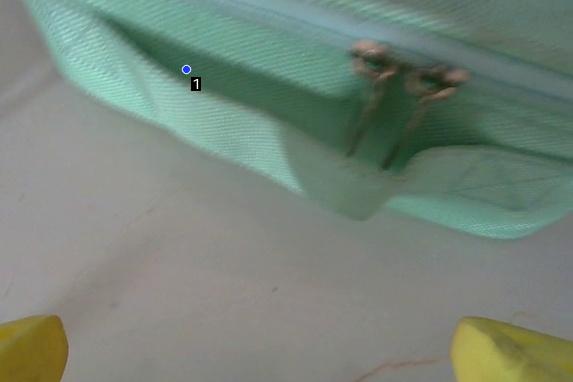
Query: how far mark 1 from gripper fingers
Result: Something like 92 mm.
